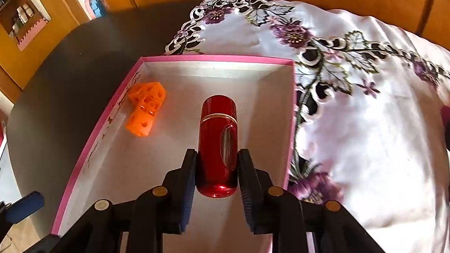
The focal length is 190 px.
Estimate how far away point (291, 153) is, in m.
0.120
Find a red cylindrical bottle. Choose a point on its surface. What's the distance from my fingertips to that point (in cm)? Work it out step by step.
Where the fingertips would meet: at (218, 156), depth ≈ 12.9 cm
Red cylindrical bottle: at (216, 162), depth ≈ 10.8 cm
Forward = object depth - fingertip depth = 10.8 - 12.9 = -2.1 cm
Right of the fingertips ≈ -0.1 cm
Down from the fingertips ≈ -0.3 cm
Straight-line distance = sqrt(forward^2 + right^2 + down^2) = sqrt((-2.1)^2 + (-0.1)^2 + (-0.3)^2) = 2.1 cm
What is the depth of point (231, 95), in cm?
19.7
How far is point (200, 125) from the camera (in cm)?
13.0
